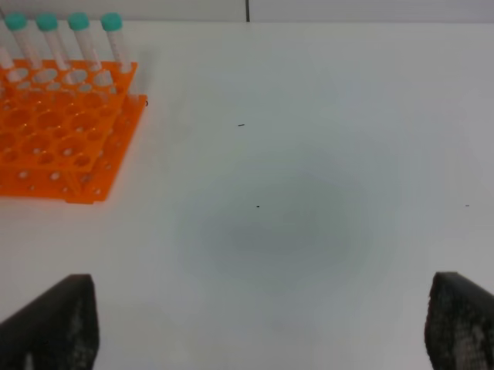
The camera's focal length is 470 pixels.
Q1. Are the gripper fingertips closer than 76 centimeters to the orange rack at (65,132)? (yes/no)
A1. yes

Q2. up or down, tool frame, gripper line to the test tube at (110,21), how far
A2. up by 4.2 centimeters

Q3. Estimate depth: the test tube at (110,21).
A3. 47.8 centimeters

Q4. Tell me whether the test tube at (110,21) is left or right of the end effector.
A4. left

